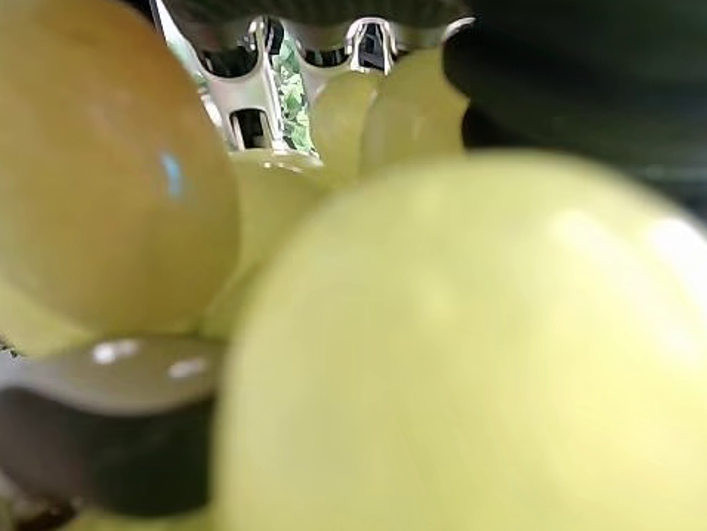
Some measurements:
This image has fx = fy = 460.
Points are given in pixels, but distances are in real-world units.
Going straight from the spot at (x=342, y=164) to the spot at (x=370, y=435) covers 1.9 in.
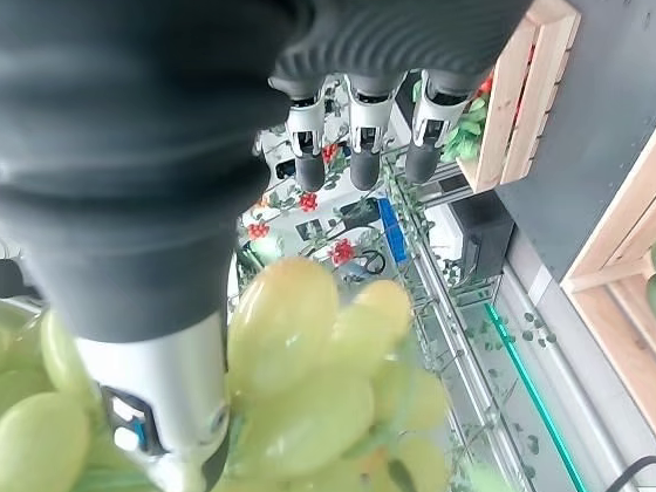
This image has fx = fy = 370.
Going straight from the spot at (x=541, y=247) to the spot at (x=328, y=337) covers 37.9 in.
